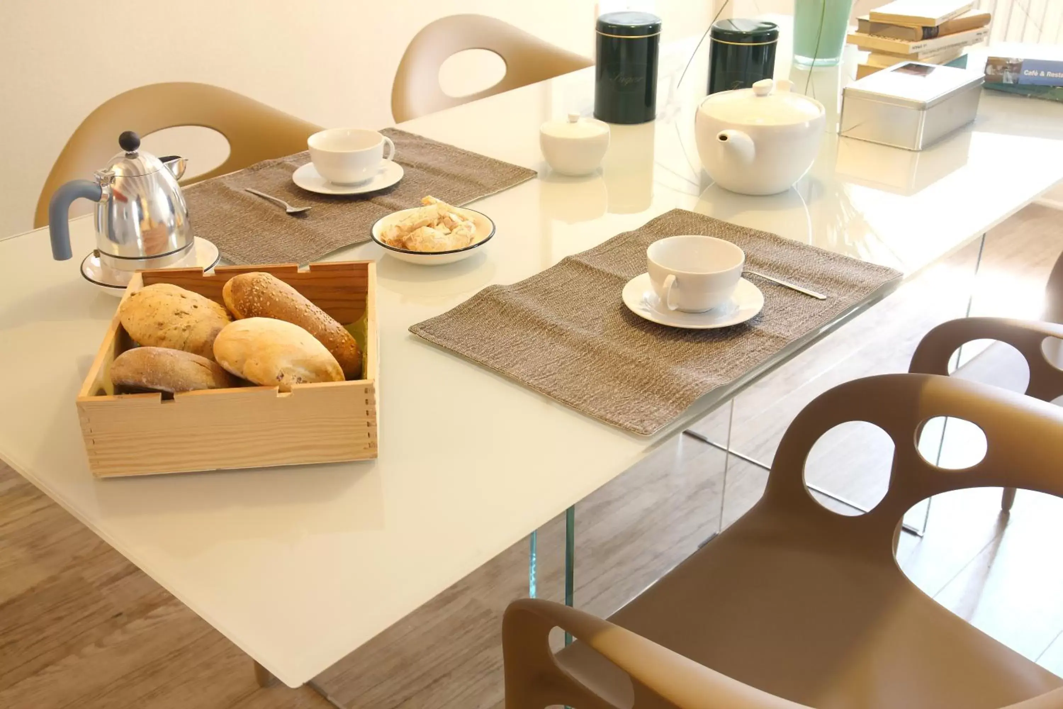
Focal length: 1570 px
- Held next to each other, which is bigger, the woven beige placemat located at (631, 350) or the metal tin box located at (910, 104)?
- The woven beige placemat.
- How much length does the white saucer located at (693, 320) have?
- 0.15 meters.
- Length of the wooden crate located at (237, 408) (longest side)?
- 0.28 meters.
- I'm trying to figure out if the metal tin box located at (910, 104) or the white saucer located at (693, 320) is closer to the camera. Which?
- The white saucer.
